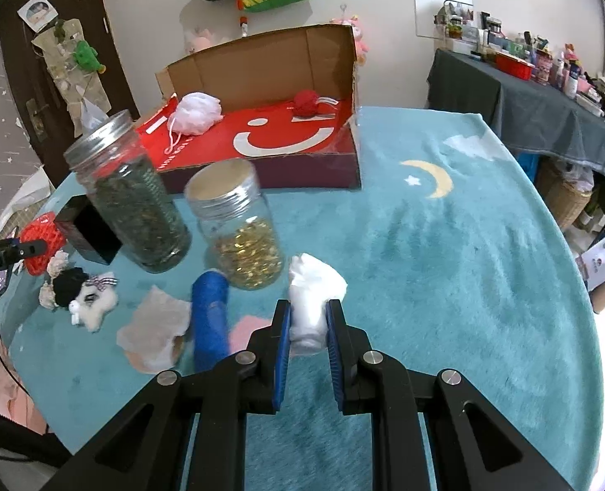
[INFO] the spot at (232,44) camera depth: 0.324 m
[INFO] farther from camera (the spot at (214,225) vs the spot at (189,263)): the spot at (189,263)
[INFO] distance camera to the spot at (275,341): 0.087 m
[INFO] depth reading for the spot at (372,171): 0.239 m
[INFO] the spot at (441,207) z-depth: 0.193 m
